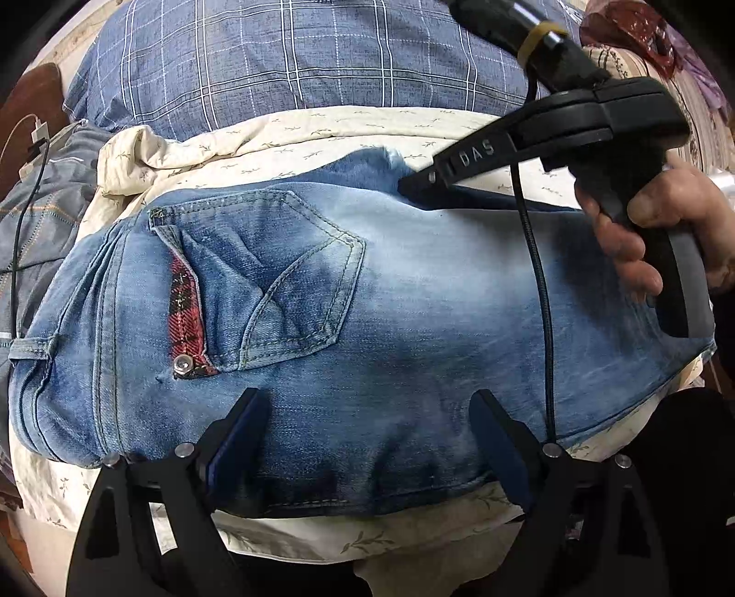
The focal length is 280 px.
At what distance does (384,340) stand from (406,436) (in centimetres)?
4.6

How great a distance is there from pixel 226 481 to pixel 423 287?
128 mm

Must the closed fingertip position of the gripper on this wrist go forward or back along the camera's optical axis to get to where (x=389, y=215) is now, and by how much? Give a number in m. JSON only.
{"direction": "forward", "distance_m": 0.038}

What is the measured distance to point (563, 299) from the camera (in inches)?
5.86

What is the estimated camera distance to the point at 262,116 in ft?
1.122

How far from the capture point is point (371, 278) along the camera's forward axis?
14.8 cm

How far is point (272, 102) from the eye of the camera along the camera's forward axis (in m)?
0.336

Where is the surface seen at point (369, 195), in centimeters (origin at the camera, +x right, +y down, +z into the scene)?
(0.2, -7.9, 17.4)

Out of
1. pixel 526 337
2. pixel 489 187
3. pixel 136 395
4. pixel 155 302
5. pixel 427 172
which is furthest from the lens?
pixel 489 187

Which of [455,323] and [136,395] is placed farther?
[455,323]

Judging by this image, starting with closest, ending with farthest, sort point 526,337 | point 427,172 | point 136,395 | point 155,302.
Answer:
point 136,395
point 155,302
point 526,337
point 427,172

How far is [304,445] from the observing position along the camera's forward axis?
102 mm

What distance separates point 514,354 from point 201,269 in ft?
0.567

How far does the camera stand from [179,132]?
1.053 ft

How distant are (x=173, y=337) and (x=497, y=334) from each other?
165 mm

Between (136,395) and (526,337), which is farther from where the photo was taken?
(526,337)

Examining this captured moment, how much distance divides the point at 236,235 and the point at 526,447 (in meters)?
0.168

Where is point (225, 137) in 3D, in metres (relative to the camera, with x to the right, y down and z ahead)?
(-0.203, -0.256, 0.310)

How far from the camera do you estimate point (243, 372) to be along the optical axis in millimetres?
114

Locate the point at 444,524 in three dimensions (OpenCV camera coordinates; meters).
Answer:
(0.041, 0.111, 0.115)

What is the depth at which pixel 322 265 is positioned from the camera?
0.146 metres

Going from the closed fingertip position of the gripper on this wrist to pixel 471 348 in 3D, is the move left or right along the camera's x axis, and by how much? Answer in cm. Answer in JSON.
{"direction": "right", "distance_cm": 5.4}

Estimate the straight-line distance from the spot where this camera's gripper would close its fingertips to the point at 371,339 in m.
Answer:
0.024

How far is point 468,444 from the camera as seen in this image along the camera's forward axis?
4.24 inches

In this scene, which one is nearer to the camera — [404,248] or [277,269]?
[277,269]

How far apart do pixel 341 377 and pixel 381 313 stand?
0.038 m

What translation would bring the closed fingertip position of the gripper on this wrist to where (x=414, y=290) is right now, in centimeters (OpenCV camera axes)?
(2.6, -4.8, 1.7)
